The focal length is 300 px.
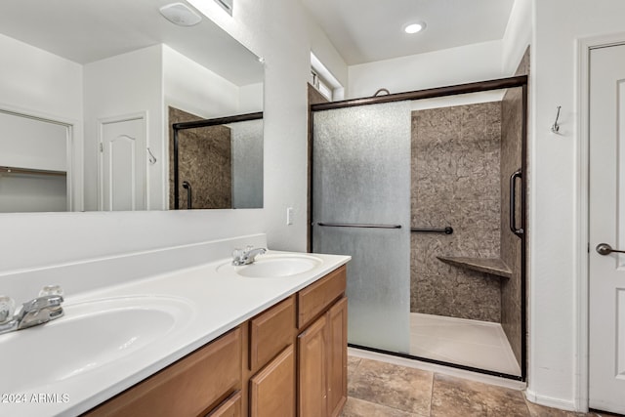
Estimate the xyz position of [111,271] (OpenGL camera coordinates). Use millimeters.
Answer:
(-662, -210, -984)

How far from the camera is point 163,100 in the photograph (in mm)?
1202

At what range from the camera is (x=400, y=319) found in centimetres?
212

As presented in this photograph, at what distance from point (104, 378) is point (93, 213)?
2.22 feet

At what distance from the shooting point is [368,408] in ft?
5.51

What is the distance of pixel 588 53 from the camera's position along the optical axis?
1.63m

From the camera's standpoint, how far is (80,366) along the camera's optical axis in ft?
2.30

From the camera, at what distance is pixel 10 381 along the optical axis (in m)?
0.59

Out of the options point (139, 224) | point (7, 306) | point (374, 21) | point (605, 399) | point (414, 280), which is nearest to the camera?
point (7, 306)

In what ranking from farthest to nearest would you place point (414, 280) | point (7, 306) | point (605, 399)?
point (414, 280), point (605, 399), point (7, 306)

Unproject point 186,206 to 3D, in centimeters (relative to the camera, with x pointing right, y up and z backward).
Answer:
(-56, 1, -131)

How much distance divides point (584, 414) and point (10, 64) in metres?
2.86

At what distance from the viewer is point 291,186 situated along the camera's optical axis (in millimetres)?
2113

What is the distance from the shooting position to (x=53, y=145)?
0.89 meters

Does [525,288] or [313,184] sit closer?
[525,288]

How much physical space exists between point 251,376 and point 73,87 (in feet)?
3.36

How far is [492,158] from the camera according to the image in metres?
2.76

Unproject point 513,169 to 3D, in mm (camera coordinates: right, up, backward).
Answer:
(1475, 287, -2191)

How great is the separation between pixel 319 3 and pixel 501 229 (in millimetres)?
2448

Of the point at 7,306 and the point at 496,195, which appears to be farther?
the point at 496,195

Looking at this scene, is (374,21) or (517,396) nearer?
(517,396)

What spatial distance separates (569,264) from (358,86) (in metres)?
2.46

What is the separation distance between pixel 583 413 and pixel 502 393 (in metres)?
0.38
